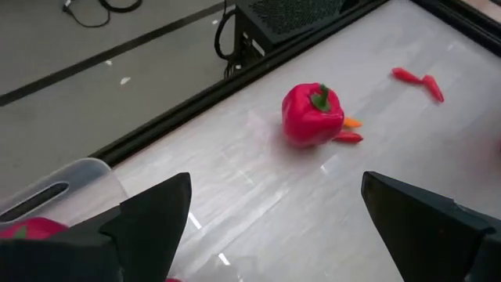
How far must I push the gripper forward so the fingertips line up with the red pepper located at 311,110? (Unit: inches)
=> around 7.5in
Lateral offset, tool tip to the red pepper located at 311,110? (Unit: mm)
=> right 58mm
